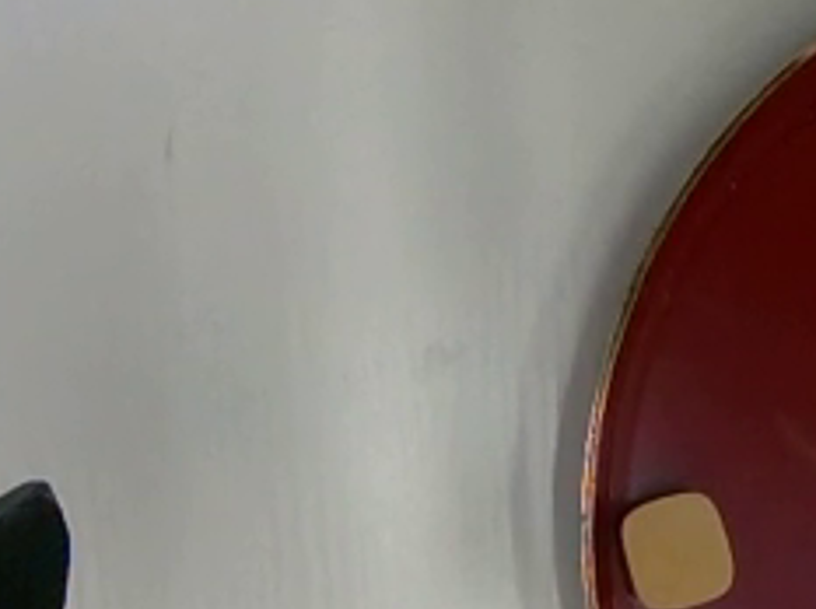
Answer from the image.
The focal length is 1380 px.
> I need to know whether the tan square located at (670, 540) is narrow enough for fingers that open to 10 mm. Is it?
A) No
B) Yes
A
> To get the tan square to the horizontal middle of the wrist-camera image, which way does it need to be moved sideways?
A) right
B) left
B
